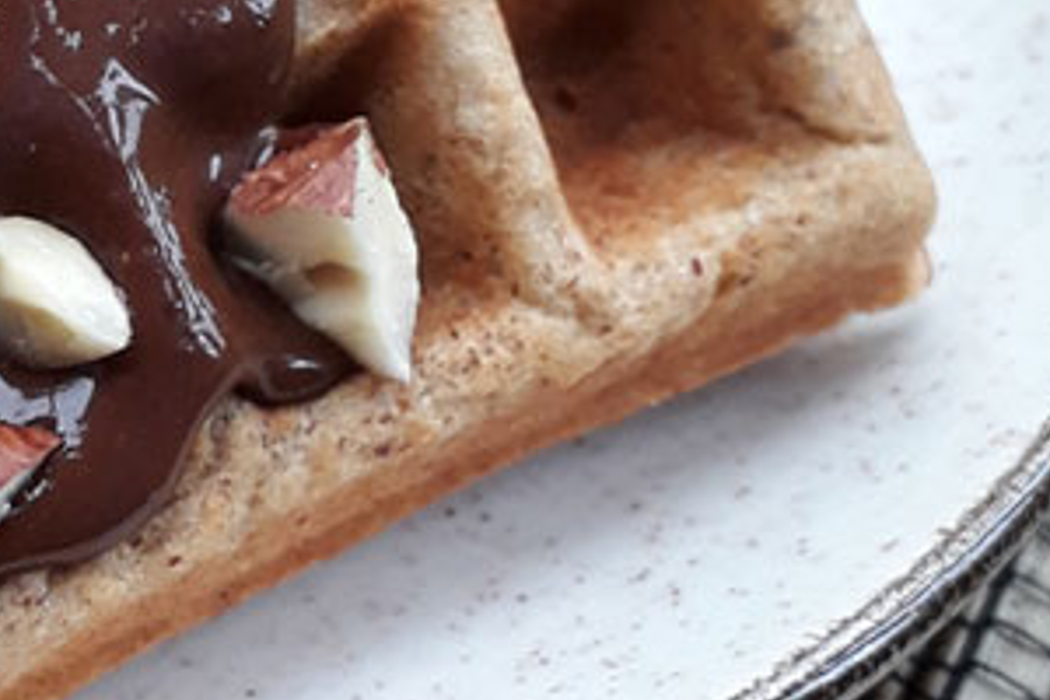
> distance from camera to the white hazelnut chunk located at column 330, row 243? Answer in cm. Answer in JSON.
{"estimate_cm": 25.9}
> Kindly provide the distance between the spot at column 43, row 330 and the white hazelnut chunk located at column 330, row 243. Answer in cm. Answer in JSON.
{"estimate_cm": 1.8}
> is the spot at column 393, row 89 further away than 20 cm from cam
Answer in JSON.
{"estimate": true}
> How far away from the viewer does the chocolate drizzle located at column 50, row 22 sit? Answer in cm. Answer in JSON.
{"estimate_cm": 25.4}
